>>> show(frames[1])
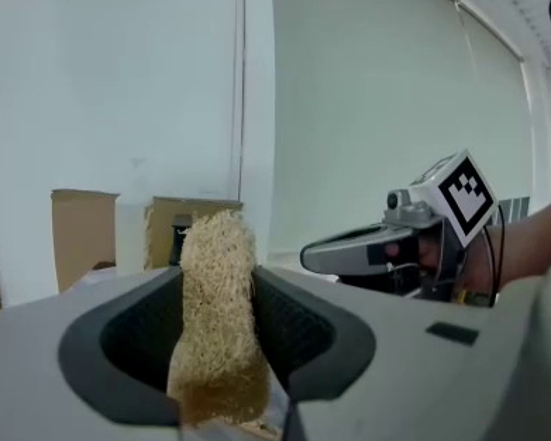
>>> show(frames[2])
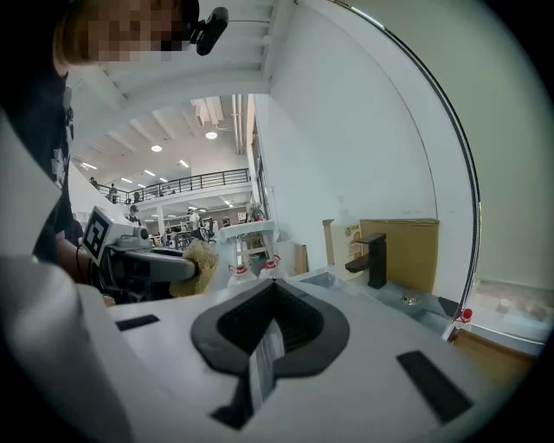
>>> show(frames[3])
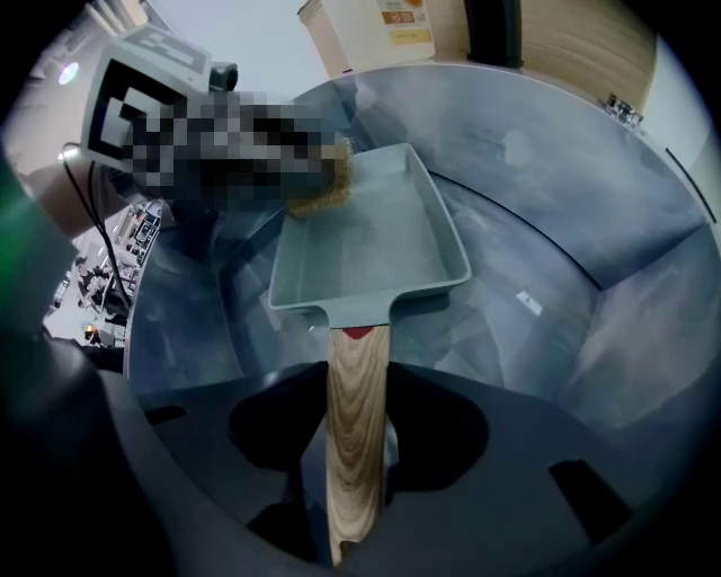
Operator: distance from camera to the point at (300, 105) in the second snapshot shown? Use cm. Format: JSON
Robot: {"result_cm": 79.6}
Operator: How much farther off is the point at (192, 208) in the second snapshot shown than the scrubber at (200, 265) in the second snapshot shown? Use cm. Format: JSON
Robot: {"result_cm": 538.0}
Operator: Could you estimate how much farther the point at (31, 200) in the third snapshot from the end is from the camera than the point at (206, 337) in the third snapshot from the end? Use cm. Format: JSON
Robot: {"result_cm": 29.8}
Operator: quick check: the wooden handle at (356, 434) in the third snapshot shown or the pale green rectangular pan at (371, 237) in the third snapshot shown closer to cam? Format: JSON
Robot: {"result": "wooden handle"}
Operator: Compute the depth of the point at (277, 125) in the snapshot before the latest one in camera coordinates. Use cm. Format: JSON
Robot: {"result_cm": 137.1}
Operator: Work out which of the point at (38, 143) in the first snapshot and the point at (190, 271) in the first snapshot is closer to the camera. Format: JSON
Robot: {"result": "point at (190, 271) in the first snapshot"}
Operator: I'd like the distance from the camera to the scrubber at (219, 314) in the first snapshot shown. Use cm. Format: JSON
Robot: {"result_cm": 10.9}
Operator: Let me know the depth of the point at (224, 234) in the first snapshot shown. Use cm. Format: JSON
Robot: {"result_cm": 11.5}
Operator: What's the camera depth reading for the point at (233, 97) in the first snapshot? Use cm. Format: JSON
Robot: {"result_cm": 55.7}
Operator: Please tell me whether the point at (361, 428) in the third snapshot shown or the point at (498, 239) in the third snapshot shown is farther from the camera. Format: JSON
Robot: {"result": "point at (498, 239) in the third snapshot shown"}
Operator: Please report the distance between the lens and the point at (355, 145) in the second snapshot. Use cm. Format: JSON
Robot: {"result_cm": 47.0}
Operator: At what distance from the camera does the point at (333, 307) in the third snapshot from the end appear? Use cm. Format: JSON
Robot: {"result_cm": 7.9}
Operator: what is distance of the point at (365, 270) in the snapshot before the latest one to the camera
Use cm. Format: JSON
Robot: {"result_cm": 43.9}
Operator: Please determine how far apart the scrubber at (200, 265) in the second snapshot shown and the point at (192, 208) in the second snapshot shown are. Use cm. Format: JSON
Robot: {"result_cm": 666.2}
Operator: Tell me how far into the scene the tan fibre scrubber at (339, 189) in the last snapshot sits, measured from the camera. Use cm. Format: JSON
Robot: {"result_cm": 16.3}
